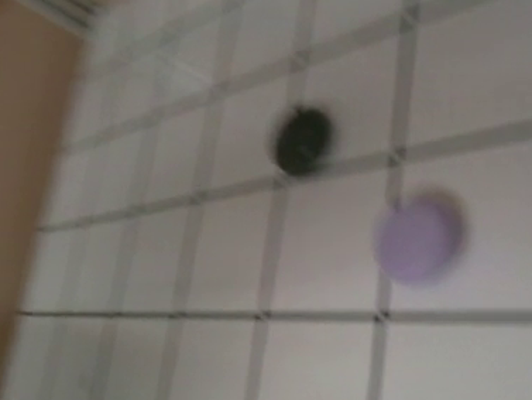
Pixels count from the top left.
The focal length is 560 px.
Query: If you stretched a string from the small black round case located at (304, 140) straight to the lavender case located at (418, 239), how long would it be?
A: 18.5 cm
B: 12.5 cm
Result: B
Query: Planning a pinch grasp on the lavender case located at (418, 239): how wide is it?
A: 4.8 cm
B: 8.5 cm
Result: A
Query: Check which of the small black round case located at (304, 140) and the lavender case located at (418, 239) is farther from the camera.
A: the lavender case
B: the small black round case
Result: B
